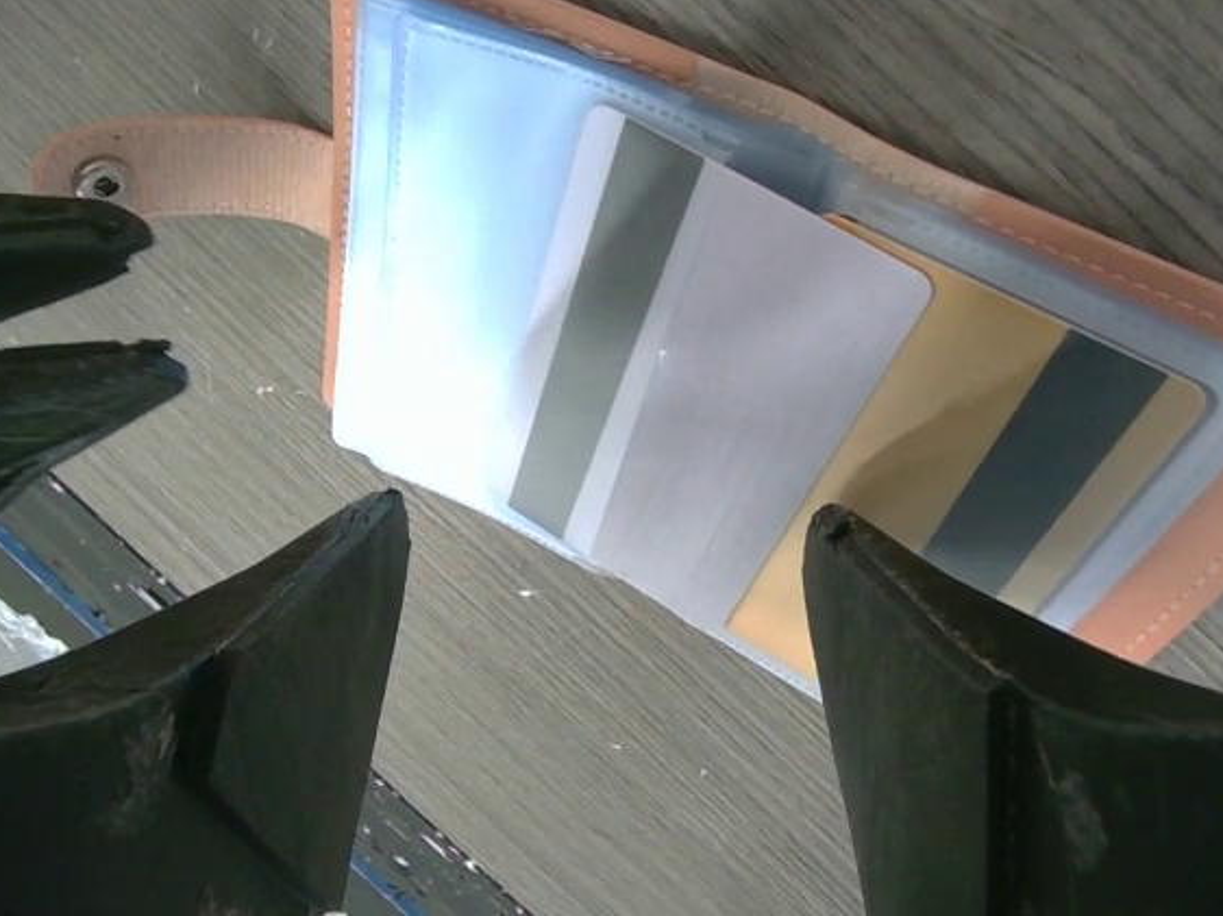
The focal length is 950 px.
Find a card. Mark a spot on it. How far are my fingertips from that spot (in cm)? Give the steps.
Where the fingertips would meet: at (600, 520), depth ≈ 14.9 cm
Card: at (723, 312), depth ≈ 14.0 cm
Ahead = object depth − fingertip depth = 14.0 − 14.9 = -0.9 cm
Right of the fingertips ≈ 1.8 cm
Down from the fingertips ≈ -3.2 cm
Straight-line distance = √(ahead² + right² + down²) = √((-0.9)² + 1.8² + (-3.2)²) = 3.8 cm
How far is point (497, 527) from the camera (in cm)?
21.1
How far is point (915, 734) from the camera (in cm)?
9.5
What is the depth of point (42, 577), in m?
0.34
